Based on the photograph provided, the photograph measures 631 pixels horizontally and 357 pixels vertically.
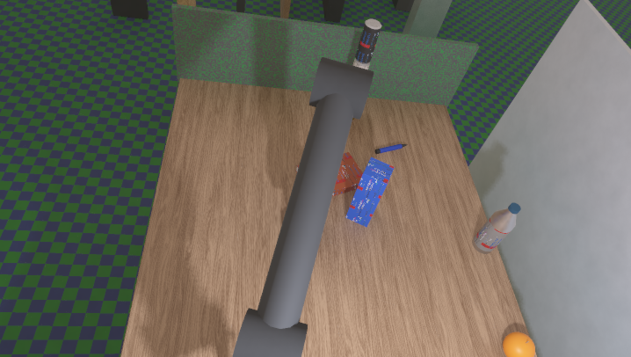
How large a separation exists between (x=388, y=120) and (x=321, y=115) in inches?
38.44

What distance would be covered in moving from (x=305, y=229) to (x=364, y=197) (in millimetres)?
586

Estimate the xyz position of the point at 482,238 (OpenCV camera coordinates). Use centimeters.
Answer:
(49.8, 18.0, 130.9)

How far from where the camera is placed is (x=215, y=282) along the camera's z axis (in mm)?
1132

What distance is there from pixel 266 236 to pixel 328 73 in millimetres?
633

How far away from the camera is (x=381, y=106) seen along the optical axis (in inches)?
67.18

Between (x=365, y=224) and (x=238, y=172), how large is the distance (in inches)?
16.66

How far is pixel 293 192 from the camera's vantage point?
0.705 meters

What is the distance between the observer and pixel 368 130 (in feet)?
5.268

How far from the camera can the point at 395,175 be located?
4.873 feet

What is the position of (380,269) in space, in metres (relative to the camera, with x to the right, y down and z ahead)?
(0.183, 0.257, 1.242)

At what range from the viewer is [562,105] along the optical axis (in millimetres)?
1527

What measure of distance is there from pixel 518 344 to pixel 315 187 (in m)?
0.764

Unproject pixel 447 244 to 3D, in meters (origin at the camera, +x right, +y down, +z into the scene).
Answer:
(0.404, 0.202, 1.338)

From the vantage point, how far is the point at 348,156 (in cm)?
146.7

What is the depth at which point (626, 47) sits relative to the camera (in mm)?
1294

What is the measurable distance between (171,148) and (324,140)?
823 millimetres

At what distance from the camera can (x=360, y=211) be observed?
1287 mm
